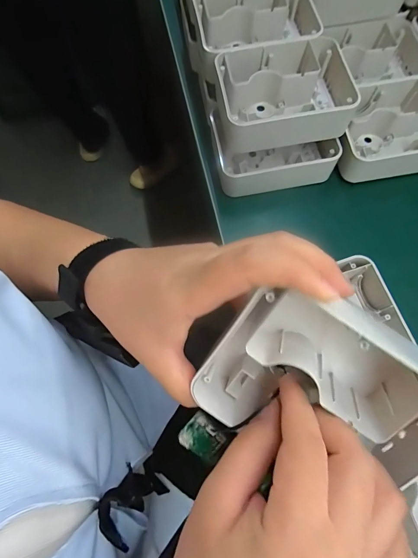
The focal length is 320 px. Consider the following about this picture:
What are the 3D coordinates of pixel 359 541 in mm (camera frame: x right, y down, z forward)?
(67, 116, 142)

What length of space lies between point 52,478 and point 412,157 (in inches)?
16.34

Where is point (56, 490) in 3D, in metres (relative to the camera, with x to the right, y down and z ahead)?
(-0.090, 0.125, 0.189)

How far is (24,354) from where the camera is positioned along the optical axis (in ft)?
0.683

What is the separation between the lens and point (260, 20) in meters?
0.346

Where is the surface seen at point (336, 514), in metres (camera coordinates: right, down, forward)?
(0.057, 0.106, 0.143)

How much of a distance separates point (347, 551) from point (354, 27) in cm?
50.3

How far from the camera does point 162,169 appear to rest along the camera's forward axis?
1204mm

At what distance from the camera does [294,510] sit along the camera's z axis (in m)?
0.137

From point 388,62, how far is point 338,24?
0.249 ft

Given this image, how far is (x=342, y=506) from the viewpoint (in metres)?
0.145

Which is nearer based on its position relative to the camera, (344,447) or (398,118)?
(344,447)

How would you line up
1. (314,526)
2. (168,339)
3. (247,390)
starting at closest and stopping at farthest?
(314,526), (168,339), (247,390)

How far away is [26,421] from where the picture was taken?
189 mm

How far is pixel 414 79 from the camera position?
354 mm

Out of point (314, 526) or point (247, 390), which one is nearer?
point (314, 526)

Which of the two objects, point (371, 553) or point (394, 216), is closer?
point (371, 553)

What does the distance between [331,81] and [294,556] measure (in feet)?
1.305

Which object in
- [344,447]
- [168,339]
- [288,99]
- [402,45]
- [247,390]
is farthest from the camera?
[402,45]

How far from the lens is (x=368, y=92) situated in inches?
14.18

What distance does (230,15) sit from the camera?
13.53 inches

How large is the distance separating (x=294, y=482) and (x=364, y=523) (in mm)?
38

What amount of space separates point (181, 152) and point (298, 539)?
1173 mm
